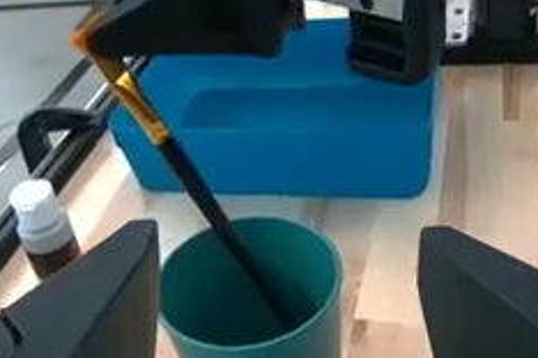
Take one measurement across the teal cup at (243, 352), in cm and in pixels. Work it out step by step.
Actual size ≈ 7.3 cm
Endpoints: (178, 352), (339, 352)
Apparent size = 339 - 178 = 161 px
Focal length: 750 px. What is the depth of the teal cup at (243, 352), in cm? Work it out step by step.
Depth = focal length × actual size / apparent size = 750 × 7.3 / 161 = 34.0 cm
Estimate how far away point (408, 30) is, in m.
0.272
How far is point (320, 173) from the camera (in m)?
0.556
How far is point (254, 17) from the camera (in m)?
0.296
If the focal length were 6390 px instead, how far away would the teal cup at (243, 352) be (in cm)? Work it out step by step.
Depth = focal length × actual size / apparent size = 6390 × 7.3 / 161 = 289.7 cm
